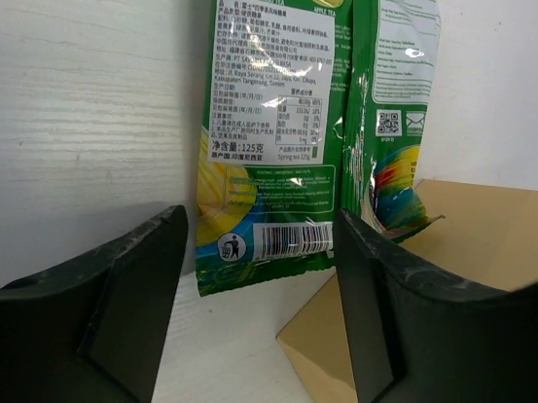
The sideways correction needed to align the end effector with the green pouch seen at (394,8) is 5.8 centimetres to the right.
Only counting the approach direction, the green pouch seen at (394,8) is forward of the fingertip plane by 7.9 centimetres.
